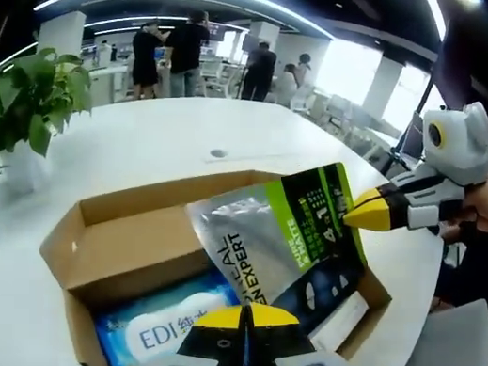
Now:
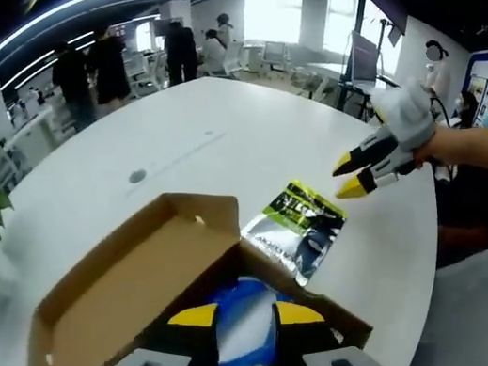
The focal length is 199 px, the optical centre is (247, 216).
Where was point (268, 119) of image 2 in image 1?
[327, 159]
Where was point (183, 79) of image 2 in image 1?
[252, 99]
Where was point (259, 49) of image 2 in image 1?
[325, 98]
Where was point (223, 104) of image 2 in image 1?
[293, 133]
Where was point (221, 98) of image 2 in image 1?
[292, 128]
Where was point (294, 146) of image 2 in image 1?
hidden
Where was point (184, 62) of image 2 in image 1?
[258, 84]
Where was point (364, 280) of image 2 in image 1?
hidden
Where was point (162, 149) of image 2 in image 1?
[241, 143]
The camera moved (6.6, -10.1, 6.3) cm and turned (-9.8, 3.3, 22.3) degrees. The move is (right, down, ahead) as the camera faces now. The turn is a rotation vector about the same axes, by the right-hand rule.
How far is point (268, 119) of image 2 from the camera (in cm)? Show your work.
In image 1: (327, 159)
Lens distortion: too large to triangulate
Depth ≈ 53.0 cm
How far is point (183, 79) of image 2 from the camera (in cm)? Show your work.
In image 1: (252, 99)
Lens distortion: too large to triangulate
Depth ≈ 226.6 cm
